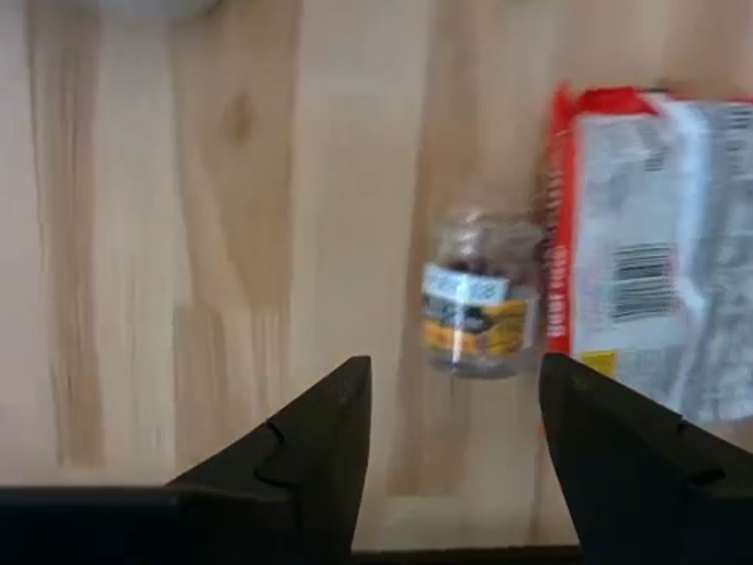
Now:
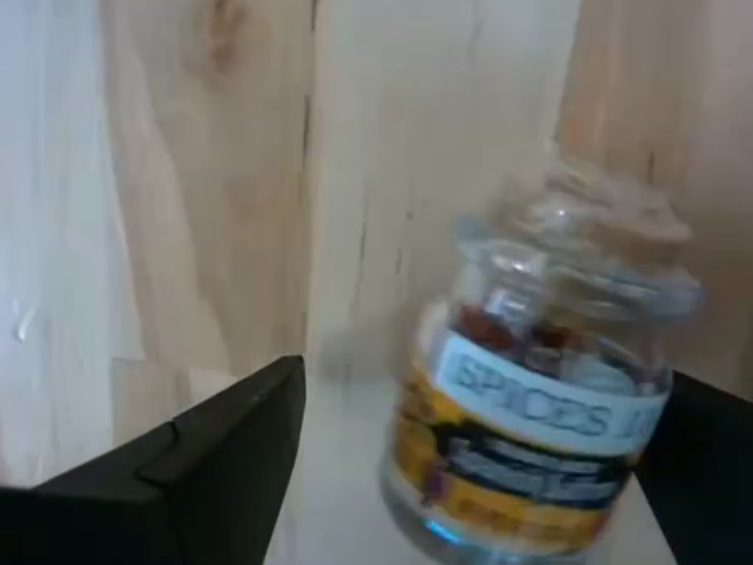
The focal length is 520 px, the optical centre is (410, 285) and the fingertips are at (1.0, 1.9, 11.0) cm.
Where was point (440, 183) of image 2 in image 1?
[363, 194]
